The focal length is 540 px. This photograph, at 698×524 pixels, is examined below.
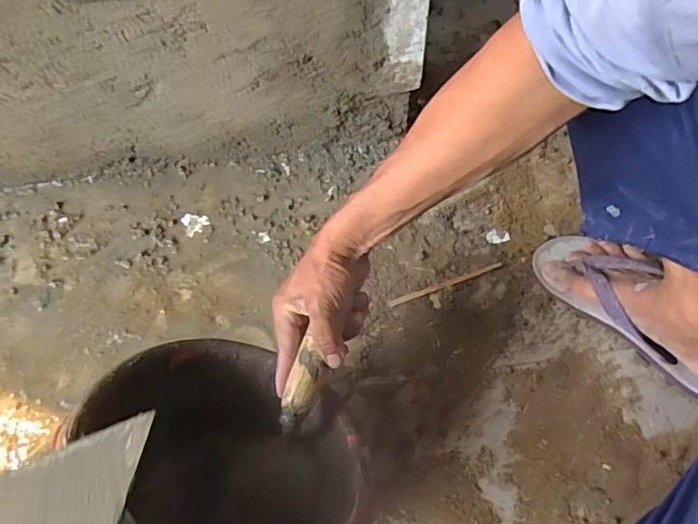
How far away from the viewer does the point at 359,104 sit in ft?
2.28

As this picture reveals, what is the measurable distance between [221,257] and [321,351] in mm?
281

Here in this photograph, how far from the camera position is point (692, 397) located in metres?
0.61

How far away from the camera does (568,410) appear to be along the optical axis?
61.2 cm

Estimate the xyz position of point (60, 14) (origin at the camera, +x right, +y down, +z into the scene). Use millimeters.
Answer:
(-274, -235, 518)

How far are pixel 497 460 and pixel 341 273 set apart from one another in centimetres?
29.4

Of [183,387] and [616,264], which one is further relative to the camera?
[616,264]

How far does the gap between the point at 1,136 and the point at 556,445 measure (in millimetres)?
740

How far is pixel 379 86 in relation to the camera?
668mm

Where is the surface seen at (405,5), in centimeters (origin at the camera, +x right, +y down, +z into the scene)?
(5.9, -26.5, 57.0)

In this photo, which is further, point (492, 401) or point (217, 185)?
point (217, 185)

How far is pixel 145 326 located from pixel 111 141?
23.9cm

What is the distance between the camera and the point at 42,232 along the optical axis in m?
0.71

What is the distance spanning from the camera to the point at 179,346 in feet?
1.65

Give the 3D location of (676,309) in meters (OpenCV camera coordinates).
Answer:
(0.332, 0.048, 0.556)

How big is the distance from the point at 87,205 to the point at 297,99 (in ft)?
1.05

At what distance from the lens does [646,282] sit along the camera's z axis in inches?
23.51

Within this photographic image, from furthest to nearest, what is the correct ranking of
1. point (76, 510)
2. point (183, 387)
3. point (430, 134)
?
point (183, 387), point (430, 134), point (76, 510)

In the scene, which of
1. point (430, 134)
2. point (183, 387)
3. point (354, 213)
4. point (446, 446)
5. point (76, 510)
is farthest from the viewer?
point (446, 446)

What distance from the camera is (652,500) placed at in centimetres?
56.9

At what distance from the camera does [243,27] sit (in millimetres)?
565

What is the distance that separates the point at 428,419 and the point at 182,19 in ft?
1.63

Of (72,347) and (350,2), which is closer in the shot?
(350,2)
